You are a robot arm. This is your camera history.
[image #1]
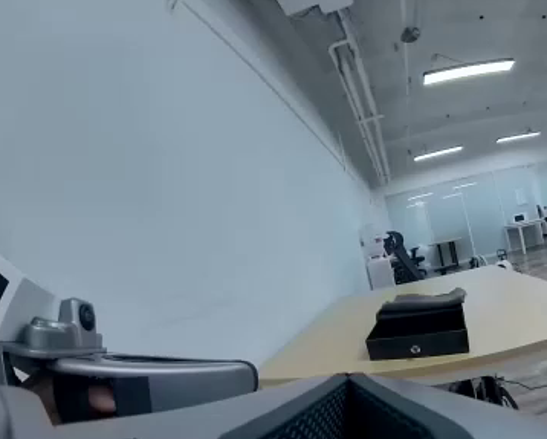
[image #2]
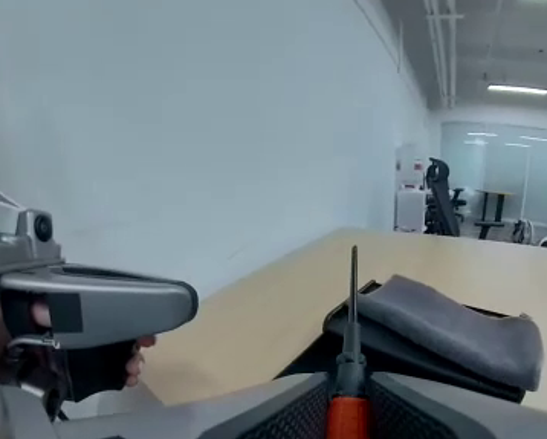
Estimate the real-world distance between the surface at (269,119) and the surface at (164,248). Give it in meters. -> about 0.50 m
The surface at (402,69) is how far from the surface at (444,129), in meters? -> about 2.72 m
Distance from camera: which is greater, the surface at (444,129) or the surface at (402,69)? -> the surface at (444,129)
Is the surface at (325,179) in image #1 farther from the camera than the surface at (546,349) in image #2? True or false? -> true
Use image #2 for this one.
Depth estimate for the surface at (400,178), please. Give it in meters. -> about 2.05 m
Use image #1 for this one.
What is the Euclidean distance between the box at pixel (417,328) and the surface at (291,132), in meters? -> about 1.47 m
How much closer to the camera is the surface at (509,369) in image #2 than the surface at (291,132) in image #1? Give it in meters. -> 1.51 m
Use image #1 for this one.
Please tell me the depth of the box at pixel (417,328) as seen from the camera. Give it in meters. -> about 0.49 m
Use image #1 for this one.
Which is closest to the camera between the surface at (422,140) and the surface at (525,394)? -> the surface at (525,394)
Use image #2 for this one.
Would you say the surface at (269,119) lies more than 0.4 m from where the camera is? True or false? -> true
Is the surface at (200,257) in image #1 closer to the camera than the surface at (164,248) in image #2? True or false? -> false
